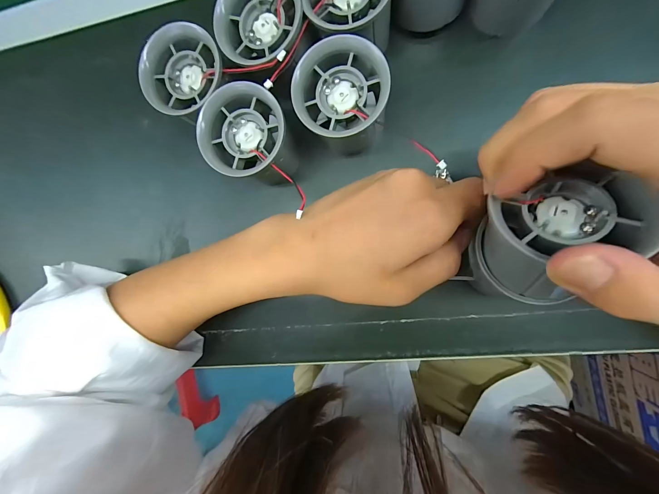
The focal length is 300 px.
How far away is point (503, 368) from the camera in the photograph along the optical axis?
0.35m

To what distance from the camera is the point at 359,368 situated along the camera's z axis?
356mm

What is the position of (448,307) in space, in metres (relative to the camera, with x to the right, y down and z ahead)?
(0.084, 0.043, 0.212)

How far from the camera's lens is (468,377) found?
0.35 metres

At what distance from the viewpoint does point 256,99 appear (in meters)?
0.19

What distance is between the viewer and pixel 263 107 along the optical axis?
0.19 meters

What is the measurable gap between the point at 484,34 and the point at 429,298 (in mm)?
181

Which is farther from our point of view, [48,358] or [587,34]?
[587,34]

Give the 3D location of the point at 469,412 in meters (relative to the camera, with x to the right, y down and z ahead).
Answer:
(0.145, 0.172, 0.312)

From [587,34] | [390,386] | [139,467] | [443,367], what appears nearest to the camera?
[139,467]

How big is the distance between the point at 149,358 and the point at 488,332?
0.723 feet

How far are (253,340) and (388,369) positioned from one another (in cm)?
17.6

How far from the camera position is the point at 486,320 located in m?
0.21

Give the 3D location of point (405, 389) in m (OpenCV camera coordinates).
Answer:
(0.081, 0.152, 0.319)

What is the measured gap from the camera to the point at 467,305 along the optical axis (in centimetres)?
21.0

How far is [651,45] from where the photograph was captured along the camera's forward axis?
0.631 ft

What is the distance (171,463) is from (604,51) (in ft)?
1.24

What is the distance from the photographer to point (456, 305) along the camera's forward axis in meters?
0.21

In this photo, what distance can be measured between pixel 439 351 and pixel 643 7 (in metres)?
0.26

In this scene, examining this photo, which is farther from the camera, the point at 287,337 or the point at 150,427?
the point at 287,337

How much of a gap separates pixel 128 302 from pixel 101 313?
0.046ft

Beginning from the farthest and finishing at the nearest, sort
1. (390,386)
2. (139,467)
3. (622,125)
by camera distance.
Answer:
1. (390,386)
2. (139,467)
3. (622,125)
